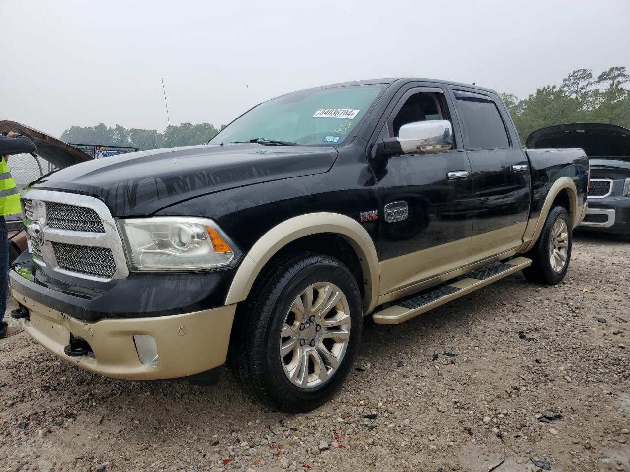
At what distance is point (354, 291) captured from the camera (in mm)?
2531

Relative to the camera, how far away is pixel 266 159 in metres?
2.31

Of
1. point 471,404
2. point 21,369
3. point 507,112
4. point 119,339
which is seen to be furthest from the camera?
point 507,112

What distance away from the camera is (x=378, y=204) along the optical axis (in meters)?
2.63

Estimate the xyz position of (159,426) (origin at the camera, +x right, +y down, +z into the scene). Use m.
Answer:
(-0.79, 0.97, 2.35)

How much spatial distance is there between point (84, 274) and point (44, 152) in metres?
3.63

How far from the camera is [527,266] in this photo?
4.27m

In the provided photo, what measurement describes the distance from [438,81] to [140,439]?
119 inches

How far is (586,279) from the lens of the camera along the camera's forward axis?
196 inches

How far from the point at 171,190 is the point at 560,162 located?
13.0 ft

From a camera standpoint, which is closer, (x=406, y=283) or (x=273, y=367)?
(x=273, y=367)

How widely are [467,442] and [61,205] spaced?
2.21 m

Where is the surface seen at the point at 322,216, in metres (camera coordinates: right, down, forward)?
(0.04, -0.10, 2.35)

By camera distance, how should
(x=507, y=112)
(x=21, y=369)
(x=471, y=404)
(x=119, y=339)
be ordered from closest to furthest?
(x=119, y=339) → (x=471, y=404) → (x=21, y=369) → (x=507, y=112)

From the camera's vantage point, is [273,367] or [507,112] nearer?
[273,367]

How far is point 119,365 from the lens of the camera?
6.56 ft

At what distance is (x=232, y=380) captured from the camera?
2.83 meters

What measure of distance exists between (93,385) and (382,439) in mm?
1715

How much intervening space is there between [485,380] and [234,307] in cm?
166

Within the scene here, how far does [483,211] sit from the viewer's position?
3.42m

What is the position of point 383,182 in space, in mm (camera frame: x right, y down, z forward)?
(394, -309, 2678)

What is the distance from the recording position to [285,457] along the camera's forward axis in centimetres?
211
